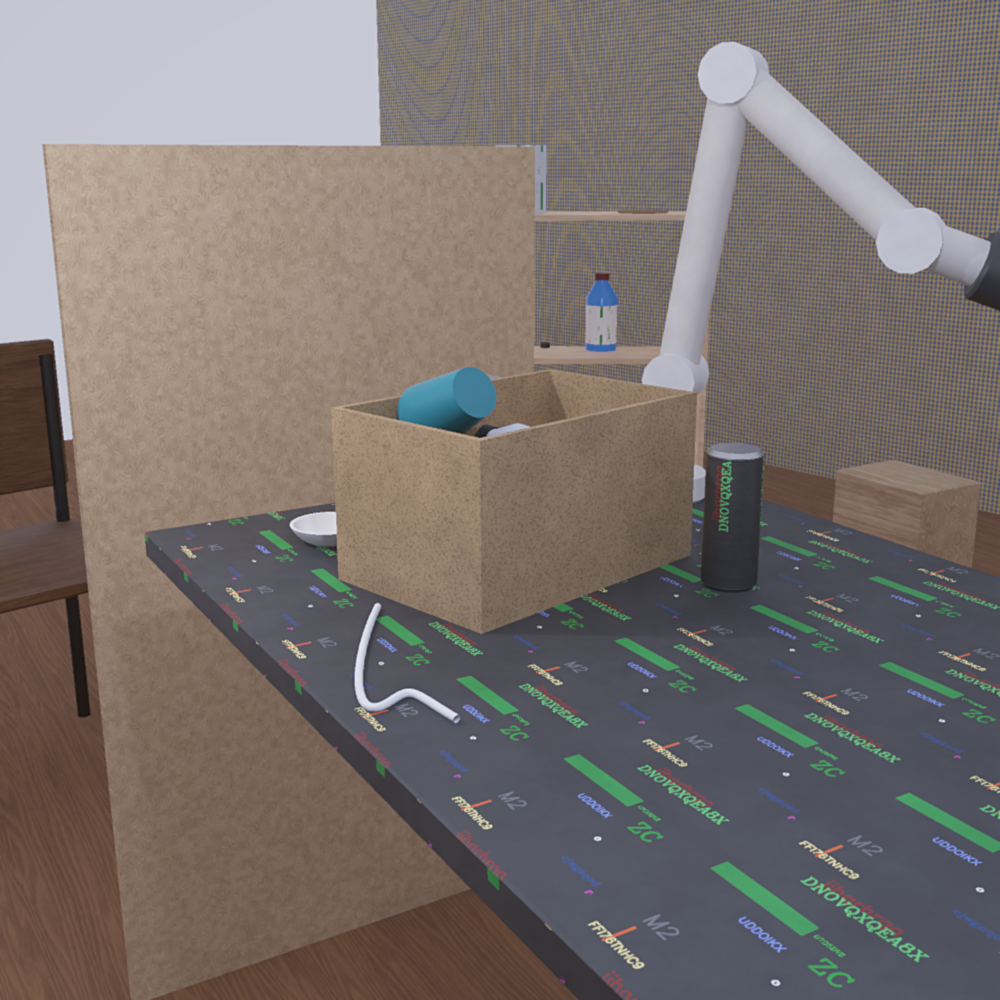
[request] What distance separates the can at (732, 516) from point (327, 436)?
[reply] 775 millimetres.
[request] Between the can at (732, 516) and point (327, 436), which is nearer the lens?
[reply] The can at (732, 516).
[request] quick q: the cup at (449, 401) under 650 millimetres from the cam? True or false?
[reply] False.
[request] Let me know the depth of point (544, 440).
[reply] 1031 millimetres.
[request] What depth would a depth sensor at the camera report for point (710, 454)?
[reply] 1095 millimetres.
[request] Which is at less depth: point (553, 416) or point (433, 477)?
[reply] Point (433, 477).
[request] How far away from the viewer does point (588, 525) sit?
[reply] 1097 millimetres.
